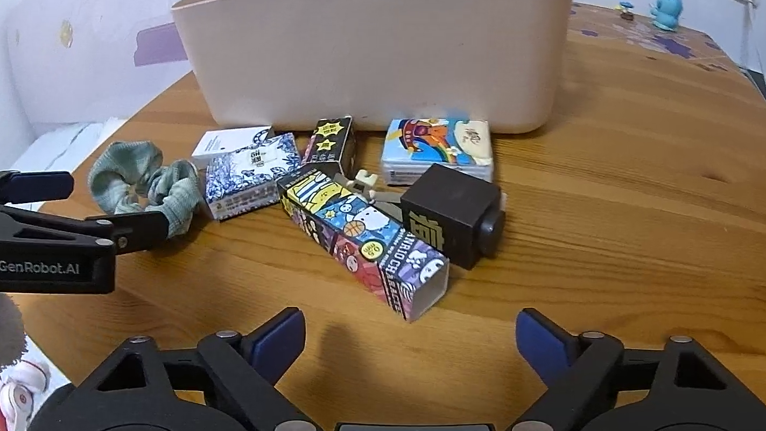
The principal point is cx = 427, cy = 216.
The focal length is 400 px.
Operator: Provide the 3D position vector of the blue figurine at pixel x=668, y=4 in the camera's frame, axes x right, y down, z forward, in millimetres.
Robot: (387, -336, 471)
